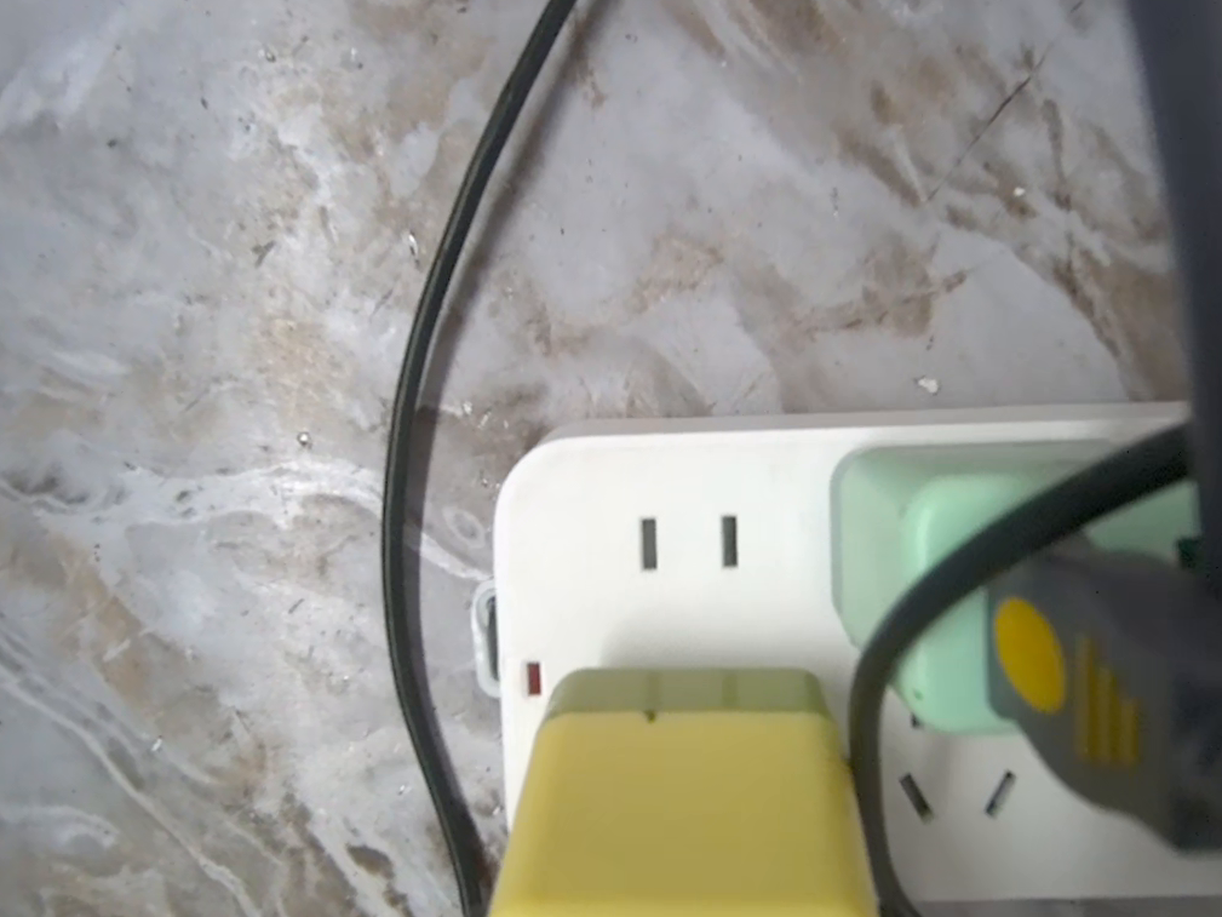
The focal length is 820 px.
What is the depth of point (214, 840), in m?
0.16
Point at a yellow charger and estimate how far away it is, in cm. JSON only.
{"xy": [673, 812], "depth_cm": 8.8}
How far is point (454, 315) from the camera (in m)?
0.15
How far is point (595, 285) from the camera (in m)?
0.15
